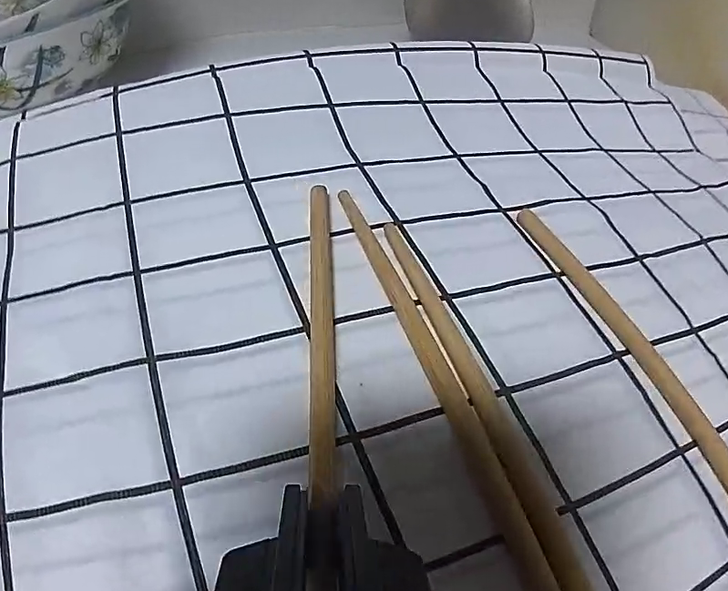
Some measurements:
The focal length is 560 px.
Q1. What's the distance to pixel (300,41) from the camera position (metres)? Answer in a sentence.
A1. From where the picture was taken, pixel (300,41) is about 0.347 m away.

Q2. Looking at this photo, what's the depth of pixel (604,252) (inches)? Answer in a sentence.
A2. From the viewpoint of this photo, pixel (604,252) is 8.4 in away.

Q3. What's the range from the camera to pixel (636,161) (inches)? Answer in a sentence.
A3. The range from the camera to pixel (636,161) is 10.9 in.

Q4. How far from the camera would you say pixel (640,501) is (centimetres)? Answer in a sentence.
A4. The range from the camera to pixel (640,501) is 13.6 cm.

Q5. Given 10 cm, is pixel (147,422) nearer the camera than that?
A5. no

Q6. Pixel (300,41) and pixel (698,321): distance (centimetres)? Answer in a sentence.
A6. distance from pixel (300,41) to pixel (698,321) is roughly 29.2 cm

